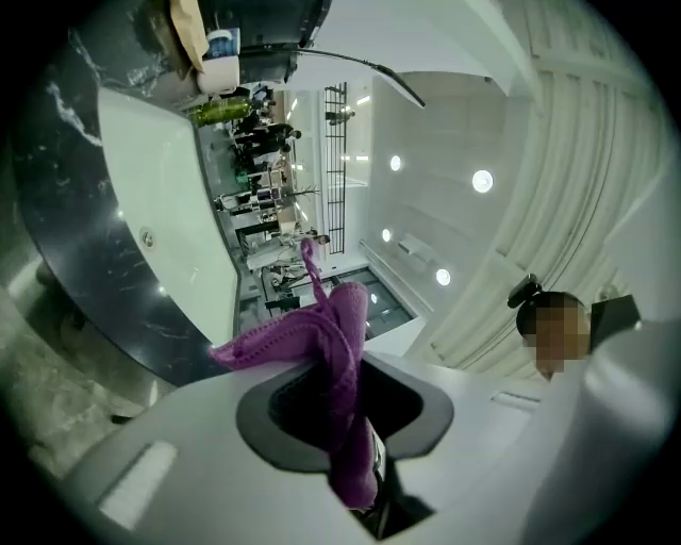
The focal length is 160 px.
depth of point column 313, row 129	4071 mm.
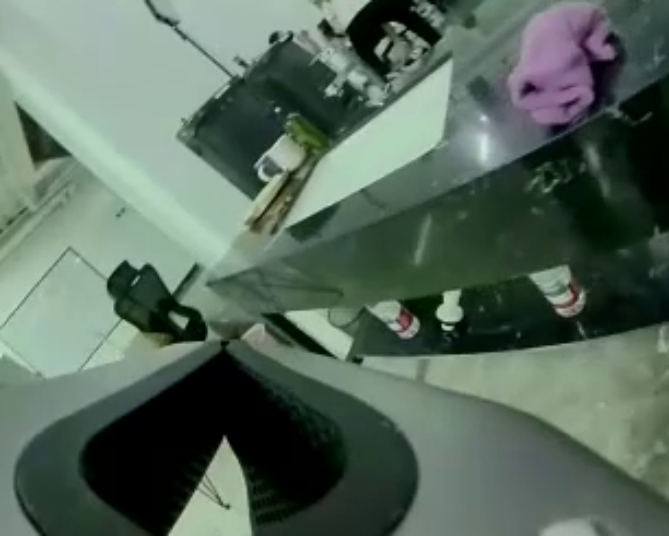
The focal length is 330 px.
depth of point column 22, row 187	2387 mm.
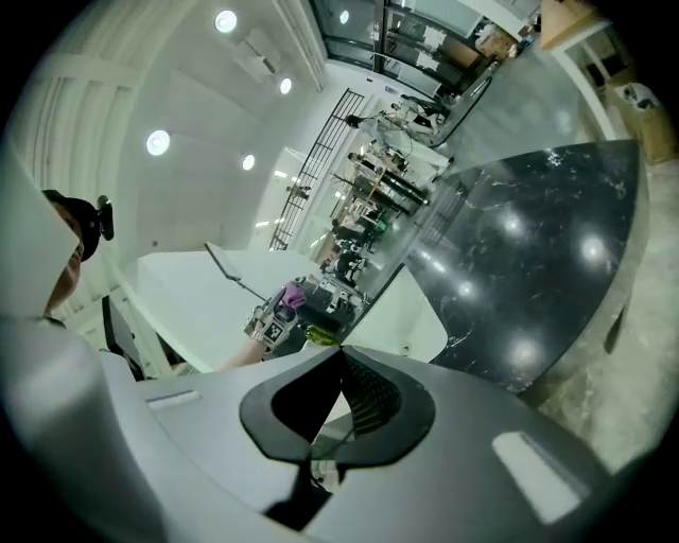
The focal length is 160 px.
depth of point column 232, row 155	3651 mm.
